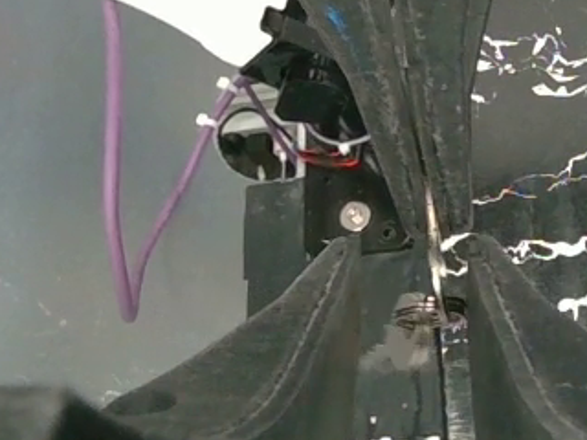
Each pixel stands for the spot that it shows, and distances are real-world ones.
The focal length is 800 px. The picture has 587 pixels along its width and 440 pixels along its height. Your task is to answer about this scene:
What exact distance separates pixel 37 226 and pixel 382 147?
498 millimetres

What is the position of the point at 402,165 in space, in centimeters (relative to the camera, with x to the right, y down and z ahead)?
(2.0, -1.0, 14.2)

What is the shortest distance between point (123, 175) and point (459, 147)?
47.1cm

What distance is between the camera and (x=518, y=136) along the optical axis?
0.483 metres

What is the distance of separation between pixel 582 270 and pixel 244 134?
0.239m

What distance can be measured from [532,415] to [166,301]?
48.5cm

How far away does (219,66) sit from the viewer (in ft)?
1.920

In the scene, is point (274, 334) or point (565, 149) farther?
point (565, 149)

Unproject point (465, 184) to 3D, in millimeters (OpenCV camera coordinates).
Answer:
(32, -7, 145)

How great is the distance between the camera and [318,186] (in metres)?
0.521

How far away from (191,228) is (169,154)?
0.199ft

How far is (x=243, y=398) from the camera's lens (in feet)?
0.256

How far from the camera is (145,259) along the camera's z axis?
55.6cm

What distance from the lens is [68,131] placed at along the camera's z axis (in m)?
0.618

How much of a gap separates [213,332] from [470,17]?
0.414 meters

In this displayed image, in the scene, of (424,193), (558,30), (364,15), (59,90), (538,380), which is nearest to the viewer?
(538,380)

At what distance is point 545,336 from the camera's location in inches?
3.64

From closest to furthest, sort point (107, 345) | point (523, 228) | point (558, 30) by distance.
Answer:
point (523, 228), point (558, 30), point (107, 345)

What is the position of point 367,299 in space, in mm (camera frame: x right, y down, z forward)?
(47, 48, 492)

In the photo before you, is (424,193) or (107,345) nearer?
(424,193)

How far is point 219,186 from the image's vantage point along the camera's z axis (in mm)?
553

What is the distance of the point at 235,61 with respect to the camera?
411 mm

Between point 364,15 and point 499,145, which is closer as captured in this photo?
point 364,15
